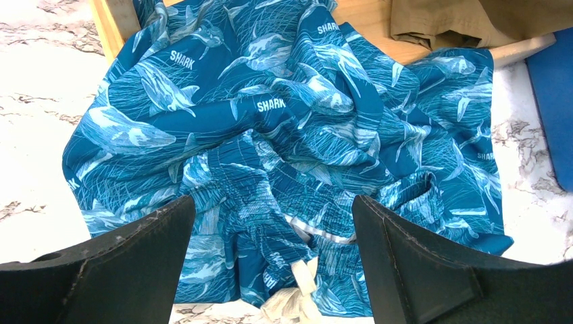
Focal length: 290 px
Prompt: How far off is the white drawstring seen at (306,275) from whoever took this picture?
A: 112.0 cm
B: 52.7 cm
C: 24.8 cm
D: 11.6 cm
Response: C: 24.8 cm

Prompt: My fingers vs the white drawstring seen at (306,275): how far apart, left to right?
A: right 2.2 cm
B: left 2.2 cm
Response: A: right 2.2 cm

